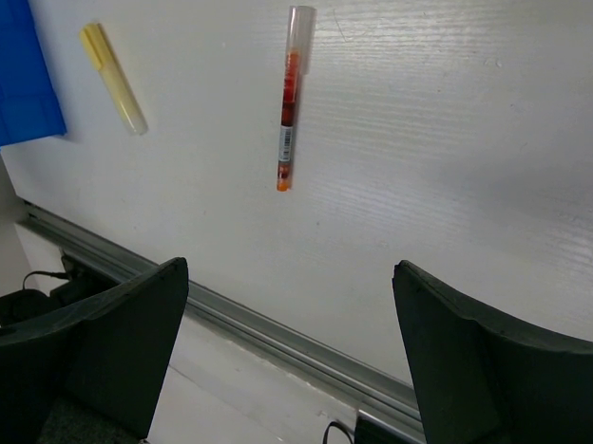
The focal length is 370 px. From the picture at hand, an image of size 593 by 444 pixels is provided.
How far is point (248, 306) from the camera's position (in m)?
0.43

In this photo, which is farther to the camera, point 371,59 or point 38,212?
point 38,212

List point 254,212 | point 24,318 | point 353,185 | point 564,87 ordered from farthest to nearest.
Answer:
point 24,318
point 254,212
point 353,185
point 564,87

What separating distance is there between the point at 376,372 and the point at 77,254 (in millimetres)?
557

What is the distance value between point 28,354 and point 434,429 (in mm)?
98

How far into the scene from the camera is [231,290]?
441 millimetres

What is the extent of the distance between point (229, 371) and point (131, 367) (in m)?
0.44

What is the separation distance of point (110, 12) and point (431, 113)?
33.4 centimetres

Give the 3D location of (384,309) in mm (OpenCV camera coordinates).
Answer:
(75, 75, 318)

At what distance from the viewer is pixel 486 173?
22.8 centimetres

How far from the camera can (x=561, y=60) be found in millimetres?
186

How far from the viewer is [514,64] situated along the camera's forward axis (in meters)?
0.20

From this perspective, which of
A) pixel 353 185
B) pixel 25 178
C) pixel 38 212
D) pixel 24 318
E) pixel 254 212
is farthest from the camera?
pixel 38 212

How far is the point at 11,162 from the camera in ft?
2.27

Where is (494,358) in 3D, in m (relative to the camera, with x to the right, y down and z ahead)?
(0.037, 0.026, 0.069)

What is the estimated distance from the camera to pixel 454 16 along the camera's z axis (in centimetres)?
20.5

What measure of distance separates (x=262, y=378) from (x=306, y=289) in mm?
172

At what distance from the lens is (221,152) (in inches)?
14.02

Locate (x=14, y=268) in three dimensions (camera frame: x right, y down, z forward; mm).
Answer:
(-617, 103, 820)

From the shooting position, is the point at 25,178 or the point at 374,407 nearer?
the point at 374,407

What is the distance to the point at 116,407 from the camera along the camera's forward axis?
0.10m

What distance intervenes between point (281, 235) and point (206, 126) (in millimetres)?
126

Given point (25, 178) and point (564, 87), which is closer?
point (564, 87)
